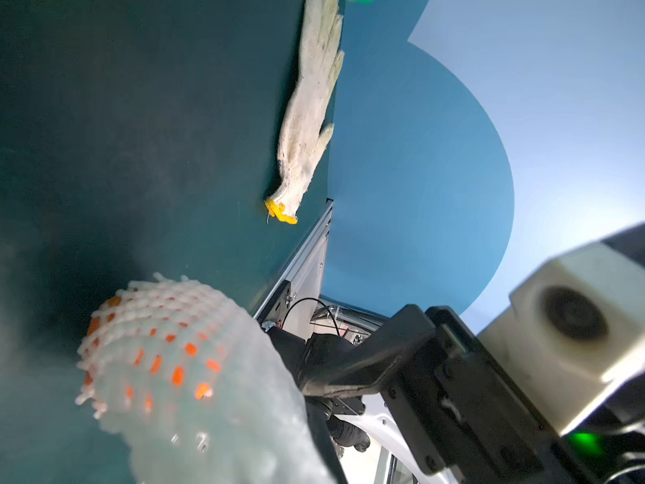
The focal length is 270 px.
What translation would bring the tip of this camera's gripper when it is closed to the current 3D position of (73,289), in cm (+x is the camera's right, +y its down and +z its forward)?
(-11.1, -3.5, 2.7)

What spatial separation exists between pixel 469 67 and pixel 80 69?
1.365ft

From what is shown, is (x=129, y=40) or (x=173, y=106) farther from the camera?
(x=173, y=106)

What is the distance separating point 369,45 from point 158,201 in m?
0.361

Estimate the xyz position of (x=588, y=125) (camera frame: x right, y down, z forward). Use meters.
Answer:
(0.320, -0.132, 0.375)

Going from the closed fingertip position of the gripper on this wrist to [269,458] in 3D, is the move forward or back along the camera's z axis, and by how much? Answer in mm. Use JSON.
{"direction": "back", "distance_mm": 24}

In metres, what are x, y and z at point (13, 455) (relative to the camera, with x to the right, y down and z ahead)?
(-0.149, 0.095, 0.109)

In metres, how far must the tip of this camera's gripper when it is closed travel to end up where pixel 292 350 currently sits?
0.284

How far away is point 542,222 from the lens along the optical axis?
1.487 feet

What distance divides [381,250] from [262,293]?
12.27 inches

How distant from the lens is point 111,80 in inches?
4.47

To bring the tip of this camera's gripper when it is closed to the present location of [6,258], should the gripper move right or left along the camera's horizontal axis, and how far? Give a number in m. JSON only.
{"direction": "left", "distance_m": 0.112}

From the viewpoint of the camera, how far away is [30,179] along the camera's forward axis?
9.4 cm

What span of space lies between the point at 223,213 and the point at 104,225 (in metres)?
0.098

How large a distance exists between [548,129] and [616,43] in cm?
8.5

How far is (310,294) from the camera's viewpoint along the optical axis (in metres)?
0.611

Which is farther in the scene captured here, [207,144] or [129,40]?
[207,144]

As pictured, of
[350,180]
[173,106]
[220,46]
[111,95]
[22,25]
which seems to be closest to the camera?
[22,25]

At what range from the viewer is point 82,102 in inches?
4.13

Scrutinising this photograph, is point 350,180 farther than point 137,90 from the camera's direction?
Yes

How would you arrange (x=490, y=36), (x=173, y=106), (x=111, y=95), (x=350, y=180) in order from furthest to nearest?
(x=350, y=180)
(x=490, y=36)
(x=173, y=106)
(x=111, y=95)

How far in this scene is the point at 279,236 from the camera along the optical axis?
13.82 inches

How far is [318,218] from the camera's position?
1.642 feet

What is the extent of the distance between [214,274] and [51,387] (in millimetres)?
126

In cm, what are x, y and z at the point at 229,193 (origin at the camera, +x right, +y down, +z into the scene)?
(-7.8, -3.7, 22.1)

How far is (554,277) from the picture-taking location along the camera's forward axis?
0.110m

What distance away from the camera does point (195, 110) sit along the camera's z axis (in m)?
0.162
